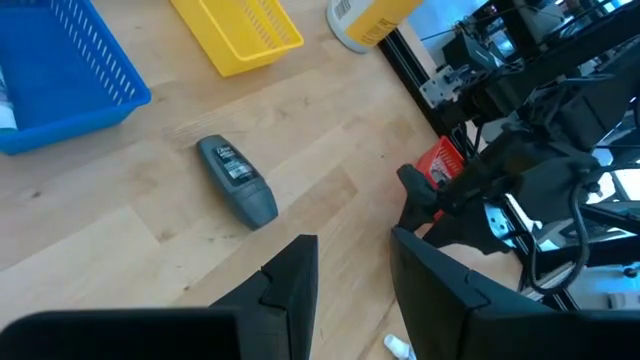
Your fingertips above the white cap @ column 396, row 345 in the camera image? yes
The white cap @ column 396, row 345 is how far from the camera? roughly 39 cm
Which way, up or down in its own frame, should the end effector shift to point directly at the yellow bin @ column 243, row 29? up
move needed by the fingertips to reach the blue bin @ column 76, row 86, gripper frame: 23 cm left / 4 cm up / 21 cm forward
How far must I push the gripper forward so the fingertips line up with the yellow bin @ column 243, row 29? roughly 38 cm
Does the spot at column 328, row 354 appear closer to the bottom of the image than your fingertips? yes
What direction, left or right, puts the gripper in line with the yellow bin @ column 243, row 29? left
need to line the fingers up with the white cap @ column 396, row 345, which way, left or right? right
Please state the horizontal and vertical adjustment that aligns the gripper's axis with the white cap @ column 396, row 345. 8 cm right / 26 cm down
